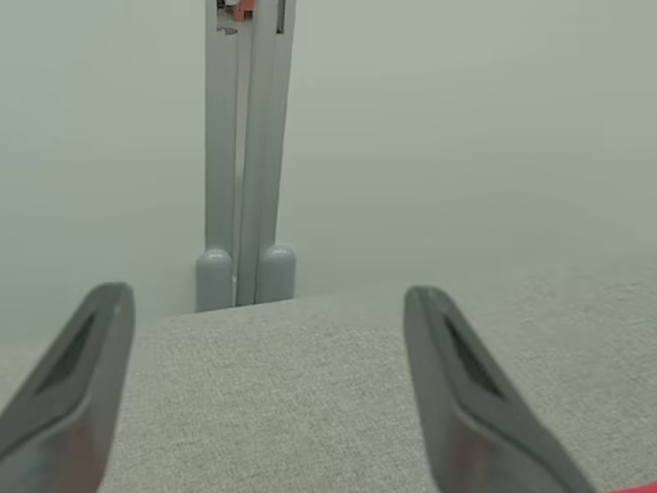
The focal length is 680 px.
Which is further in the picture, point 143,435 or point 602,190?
point 602,190

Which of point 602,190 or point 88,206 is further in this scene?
point 602,190

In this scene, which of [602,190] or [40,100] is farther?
[602,190]

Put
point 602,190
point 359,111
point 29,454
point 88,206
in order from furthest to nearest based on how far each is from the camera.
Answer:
1. point 602,190
2. point 359,111
3. point 88,206
4. point 29,454

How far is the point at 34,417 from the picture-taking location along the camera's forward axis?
74mm

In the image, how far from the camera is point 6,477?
66mm

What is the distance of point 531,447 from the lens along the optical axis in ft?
0.25

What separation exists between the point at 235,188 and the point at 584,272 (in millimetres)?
341

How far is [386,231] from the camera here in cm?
79.3

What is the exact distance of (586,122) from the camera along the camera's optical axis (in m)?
0.83

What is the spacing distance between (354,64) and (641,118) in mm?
394

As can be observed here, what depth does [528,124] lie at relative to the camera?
0.79 meters

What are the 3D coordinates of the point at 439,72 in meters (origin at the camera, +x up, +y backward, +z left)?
(0.177, -0.714, -0.111)

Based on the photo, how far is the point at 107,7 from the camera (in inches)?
21.98

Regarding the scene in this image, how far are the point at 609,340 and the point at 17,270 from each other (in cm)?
52.1

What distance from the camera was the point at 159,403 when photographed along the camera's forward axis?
33.8 centimetres

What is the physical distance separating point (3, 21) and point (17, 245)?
210mm

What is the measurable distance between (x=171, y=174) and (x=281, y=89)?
0.440ft

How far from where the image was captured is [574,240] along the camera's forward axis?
3.026ft

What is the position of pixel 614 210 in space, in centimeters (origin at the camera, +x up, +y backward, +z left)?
(4.6, -92.5, -36.7)

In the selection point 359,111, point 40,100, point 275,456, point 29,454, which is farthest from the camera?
point 359,111

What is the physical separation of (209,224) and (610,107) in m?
0.48

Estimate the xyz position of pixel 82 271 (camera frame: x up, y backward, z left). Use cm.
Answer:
(-2.5, -66.8, 25.0)
